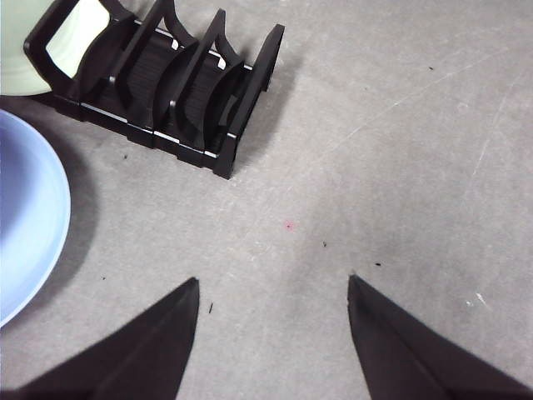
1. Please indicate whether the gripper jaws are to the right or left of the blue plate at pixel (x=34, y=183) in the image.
Right
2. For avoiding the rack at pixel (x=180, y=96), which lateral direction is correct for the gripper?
Right
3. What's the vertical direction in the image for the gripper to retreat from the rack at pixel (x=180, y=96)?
Down
